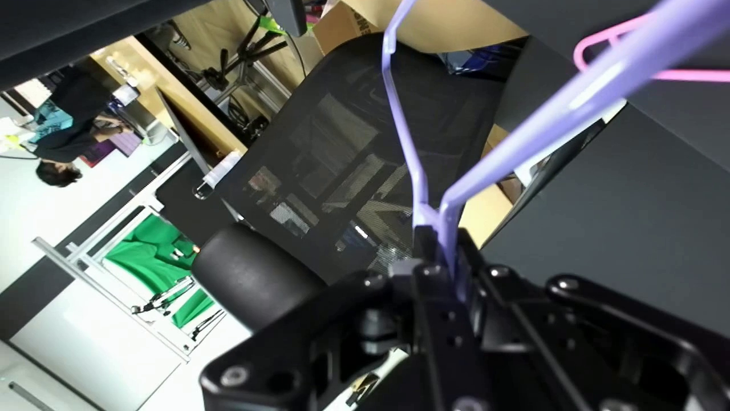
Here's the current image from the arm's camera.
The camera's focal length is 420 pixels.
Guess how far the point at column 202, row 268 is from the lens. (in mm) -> It's roughly 769 mm from the lens.
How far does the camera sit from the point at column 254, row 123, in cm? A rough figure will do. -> It's about 355 cm away.
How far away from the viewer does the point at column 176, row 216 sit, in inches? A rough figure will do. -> Looks like 95 in.
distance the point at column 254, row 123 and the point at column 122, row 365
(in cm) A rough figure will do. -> About 246 cm, straight-line.
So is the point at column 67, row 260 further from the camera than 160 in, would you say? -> No.
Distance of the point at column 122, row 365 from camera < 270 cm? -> No.
